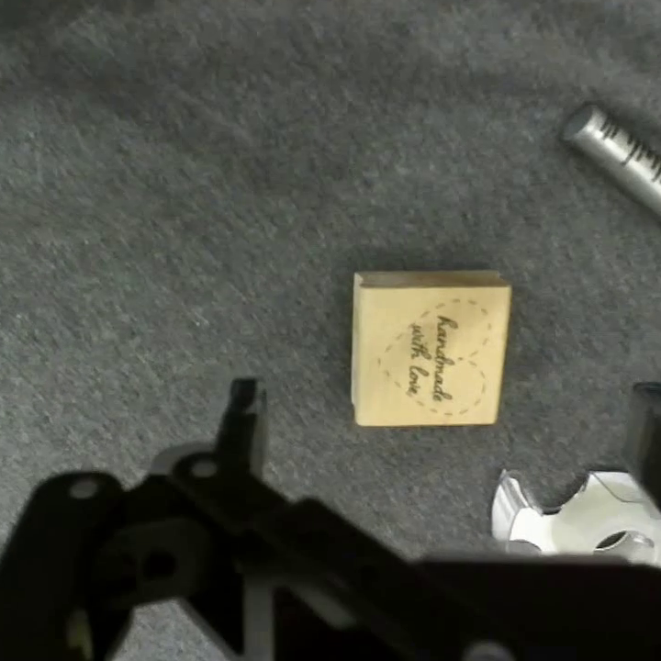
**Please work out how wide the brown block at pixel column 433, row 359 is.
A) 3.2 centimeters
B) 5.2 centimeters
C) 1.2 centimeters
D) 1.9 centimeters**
B) 5.2 centimeters

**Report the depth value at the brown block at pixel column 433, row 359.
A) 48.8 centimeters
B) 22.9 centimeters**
B) 22.9 centimeters

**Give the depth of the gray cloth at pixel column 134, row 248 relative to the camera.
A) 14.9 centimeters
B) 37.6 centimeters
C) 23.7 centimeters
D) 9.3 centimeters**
C) 23.7 centimeters

